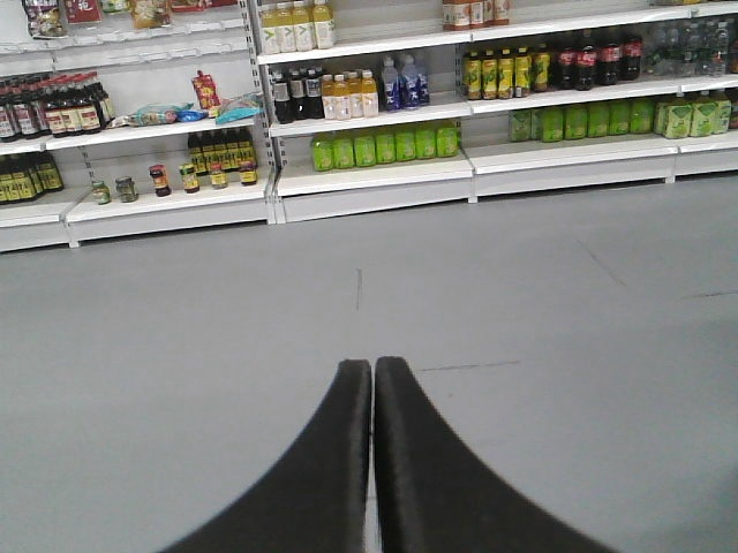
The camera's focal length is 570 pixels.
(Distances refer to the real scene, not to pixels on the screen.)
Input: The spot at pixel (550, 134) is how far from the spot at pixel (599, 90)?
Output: Approximately 28.1 cm.
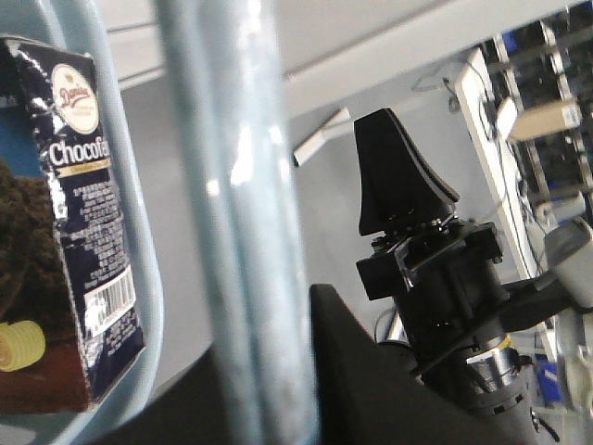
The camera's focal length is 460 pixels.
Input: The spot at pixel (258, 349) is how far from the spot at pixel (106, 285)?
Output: Approximately 8.5 cm.
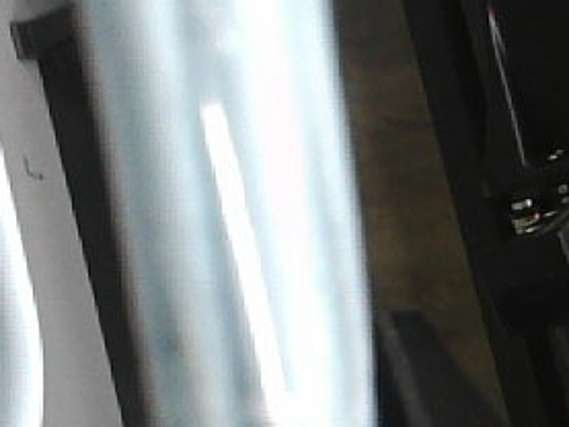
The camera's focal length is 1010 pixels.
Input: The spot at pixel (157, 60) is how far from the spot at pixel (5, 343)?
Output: Approximately 20.1 cm.
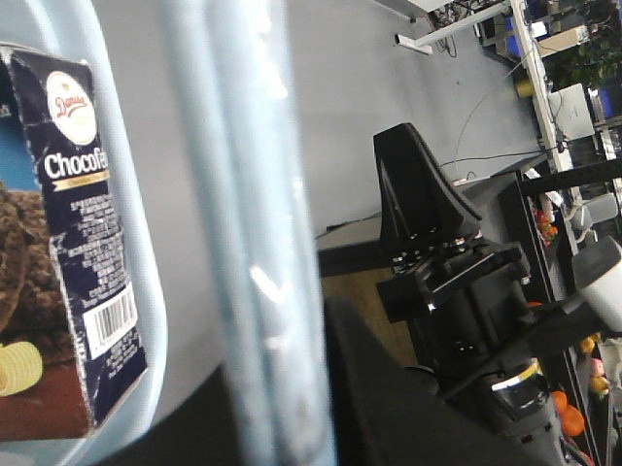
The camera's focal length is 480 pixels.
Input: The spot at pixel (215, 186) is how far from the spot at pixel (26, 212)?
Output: Approximately 10.3 cm.
